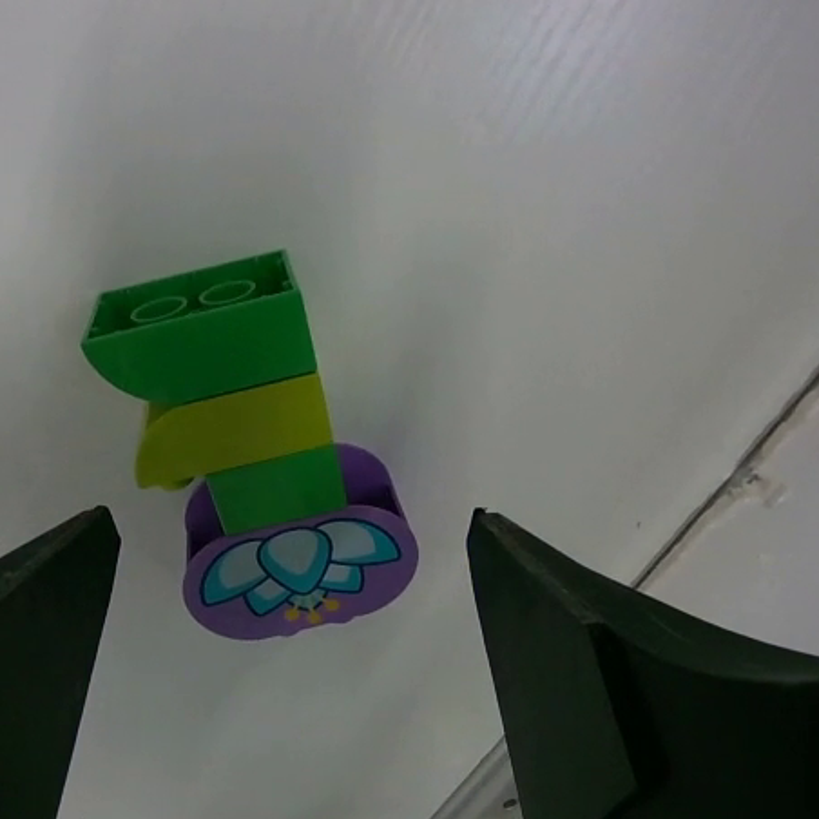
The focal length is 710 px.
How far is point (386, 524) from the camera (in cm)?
18.2
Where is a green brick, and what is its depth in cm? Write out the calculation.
Location: (301, 484)
Edges: (216, 505), (341, 475)
Span in pixels = sqrt((341 - 216)**2 + (505 - 475)**2) = 129 px
Real span ~ 3.1 cm
Distance = focal length * real span / span in pixels = 710 * 3.1 / 129 = 17.1 cm
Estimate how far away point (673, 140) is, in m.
0.17
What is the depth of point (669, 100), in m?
0.17
